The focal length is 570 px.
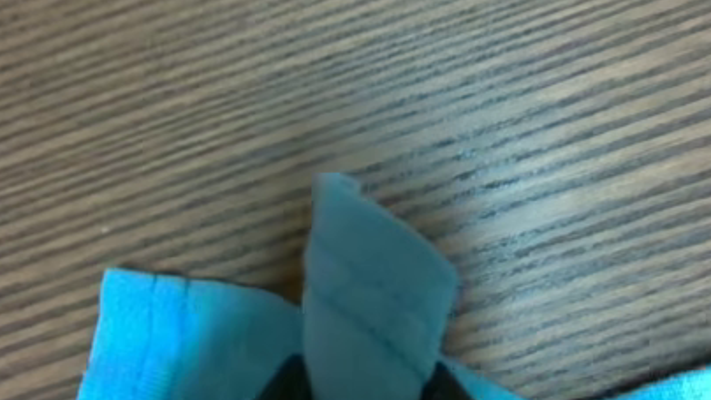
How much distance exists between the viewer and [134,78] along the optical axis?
114 millimetres

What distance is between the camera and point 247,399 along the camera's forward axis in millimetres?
105

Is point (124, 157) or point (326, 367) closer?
point (326, 367)

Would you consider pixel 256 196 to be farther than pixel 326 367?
Yes

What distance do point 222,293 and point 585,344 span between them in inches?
2.67

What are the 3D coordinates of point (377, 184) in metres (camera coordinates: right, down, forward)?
(0.004, -0.003, 0.109)

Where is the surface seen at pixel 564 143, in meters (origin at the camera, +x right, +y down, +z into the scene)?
(0.040, -0.011, 0.107)

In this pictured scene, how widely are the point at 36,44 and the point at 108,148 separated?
2.7 cm

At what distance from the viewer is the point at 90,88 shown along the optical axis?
0.115m

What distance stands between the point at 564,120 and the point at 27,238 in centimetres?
10.7

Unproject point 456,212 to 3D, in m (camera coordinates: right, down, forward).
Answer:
(0.019, 0.002, 0.108)

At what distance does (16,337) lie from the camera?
4.42 inches

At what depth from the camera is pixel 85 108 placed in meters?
0.115

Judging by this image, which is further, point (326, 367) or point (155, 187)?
point (155, 187)

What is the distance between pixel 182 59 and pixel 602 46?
83 mm

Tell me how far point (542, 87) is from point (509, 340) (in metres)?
0.048

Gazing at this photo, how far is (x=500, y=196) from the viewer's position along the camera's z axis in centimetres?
10.7

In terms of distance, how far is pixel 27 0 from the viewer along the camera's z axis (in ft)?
0.385

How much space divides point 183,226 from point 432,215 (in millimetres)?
48

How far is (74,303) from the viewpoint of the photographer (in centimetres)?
11.2

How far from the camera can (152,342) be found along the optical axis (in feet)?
0.354
